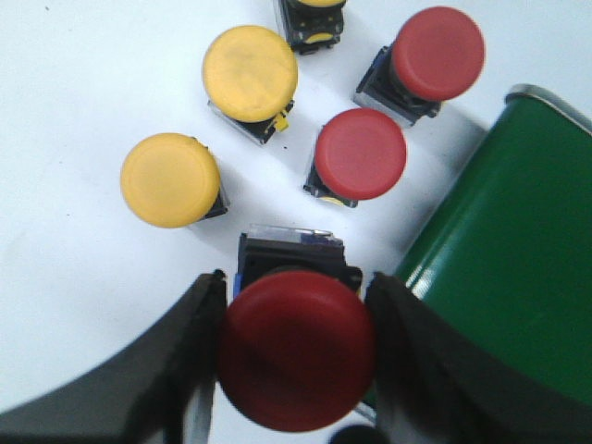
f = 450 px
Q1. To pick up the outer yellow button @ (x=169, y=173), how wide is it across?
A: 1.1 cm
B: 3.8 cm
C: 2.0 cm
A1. B: 3.8 cm

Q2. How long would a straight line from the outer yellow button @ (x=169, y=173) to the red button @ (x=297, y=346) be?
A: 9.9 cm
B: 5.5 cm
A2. A: 9.9 cm

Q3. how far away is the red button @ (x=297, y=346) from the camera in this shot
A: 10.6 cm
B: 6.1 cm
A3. A: 10.6 cm

